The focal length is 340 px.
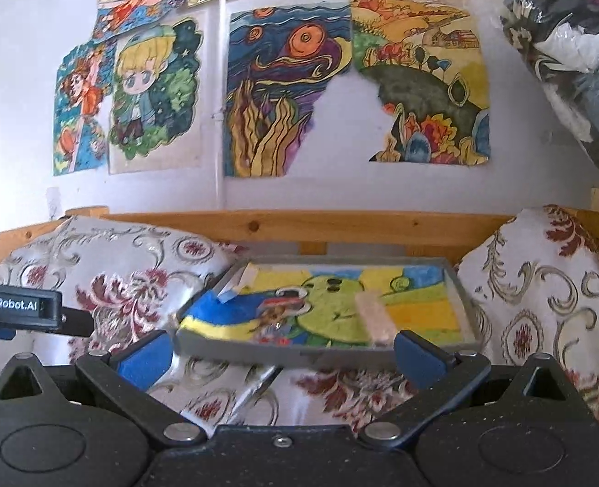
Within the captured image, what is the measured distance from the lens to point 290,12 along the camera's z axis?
1.955 feet

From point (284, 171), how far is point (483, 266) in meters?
0.41

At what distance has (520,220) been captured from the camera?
433 millimetres

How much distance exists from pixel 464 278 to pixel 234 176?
474 millimetres

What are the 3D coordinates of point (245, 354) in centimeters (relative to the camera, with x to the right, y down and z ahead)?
(-6.0, 12.6, 37.2)

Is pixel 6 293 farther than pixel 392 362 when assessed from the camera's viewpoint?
No

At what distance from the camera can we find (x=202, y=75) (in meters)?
0.66

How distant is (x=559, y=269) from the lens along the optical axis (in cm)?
31.4

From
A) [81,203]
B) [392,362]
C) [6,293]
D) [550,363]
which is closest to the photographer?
[550,363]

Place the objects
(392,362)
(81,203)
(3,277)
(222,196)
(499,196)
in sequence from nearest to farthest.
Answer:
(392,362)
(3,277)
(499,196)
(222,196)
(81,203)

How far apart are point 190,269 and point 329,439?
19.43 inches

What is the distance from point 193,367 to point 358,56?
1.991 ft

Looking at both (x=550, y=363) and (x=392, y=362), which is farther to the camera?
(x=392, y=362)

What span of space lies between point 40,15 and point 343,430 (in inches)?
54.86

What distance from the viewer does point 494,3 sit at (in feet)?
1.31

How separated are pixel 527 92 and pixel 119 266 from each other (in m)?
0.81

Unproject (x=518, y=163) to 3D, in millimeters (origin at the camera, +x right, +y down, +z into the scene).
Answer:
(434, -159, 561)

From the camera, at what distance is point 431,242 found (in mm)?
558

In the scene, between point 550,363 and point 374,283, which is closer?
point 550,363

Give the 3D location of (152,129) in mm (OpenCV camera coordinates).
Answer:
(-333, -263, 699)

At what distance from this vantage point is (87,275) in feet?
1.45

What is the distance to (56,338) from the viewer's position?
34.1 centimetres

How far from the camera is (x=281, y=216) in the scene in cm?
60.9
